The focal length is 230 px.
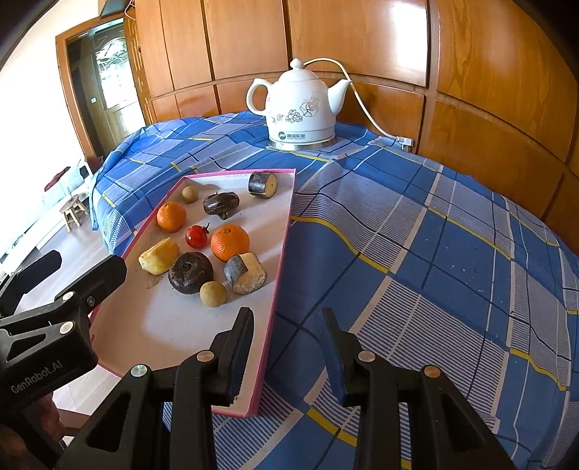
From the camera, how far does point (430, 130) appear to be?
408 millimetres

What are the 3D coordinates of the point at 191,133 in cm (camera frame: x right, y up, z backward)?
(-33.1, 35.7, -66.7)

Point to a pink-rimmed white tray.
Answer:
(279,261)

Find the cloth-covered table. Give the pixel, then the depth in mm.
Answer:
[437,254], 231 mm

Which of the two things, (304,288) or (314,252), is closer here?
(304,288)

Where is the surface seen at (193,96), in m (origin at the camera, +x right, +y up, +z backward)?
(-0.435, 0.654, -0.835)

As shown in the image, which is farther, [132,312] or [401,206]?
[401,206]

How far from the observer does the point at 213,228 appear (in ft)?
0.90

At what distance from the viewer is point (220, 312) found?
18.8 cm

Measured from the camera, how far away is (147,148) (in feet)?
2.12

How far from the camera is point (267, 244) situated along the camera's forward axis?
246mm

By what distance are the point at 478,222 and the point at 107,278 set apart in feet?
1.45

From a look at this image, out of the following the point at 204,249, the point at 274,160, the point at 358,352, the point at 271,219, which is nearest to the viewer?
the point at 358,352

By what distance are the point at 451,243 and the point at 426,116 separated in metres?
0.34

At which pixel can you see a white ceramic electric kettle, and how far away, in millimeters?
(299, 107), 382 millimeters

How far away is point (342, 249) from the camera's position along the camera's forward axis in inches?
8.90

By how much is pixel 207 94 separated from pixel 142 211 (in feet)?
2.43

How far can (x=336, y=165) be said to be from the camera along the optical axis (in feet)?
1.18

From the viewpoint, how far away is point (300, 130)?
0.41 m

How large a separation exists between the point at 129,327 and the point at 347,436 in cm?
22.4
